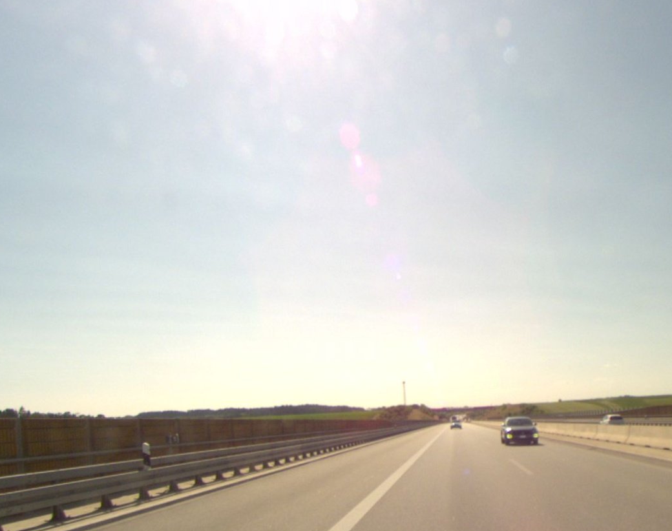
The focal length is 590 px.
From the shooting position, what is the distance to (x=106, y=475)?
37.4ft

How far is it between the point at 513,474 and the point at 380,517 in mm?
7344

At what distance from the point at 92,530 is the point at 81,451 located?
352 cm

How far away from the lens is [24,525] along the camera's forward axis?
10461 millimetres

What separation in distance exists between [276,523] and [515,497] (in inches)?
187

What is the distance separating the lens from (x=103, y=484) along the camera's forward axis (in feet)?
43.2

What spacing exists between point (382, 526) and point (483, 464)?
11.5 m

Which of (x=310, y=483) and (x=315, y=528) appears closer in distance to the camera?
(x=315, y=528)

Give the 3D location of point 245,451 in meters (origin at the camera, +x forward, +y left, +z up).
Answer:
(18.14, 2.75, -5.66)

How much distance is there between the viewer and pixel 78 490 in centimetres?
1014

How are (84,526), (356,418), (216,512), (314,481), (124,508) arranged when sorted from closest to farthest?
(84,526) → (216,512) → (124,508) → (314,481) → (356,418)

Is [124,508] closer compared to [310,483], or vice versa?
[124,508]

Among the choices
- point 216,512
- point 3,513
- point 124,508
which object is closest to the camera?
point 3,513

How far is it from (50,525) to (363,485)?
6.87 m

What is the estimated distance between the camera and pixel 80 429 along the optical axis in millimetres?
12898

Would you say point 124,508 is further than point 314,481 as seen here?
No

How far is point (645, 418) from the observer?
2303 inches

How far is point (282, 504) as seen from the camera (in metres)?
11.7

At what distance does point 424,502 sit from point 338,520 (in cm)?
223

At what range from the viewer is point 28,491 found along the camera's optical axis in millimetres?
9465

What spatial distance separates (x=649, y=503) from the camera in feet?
29.3

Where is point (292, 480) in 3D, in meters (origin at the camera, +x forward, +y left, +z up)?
(16.56, 1.28, -6.08)

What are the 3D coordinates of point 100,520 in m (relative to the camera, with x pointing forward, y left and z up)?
(10.43, 4.06, -4.42)
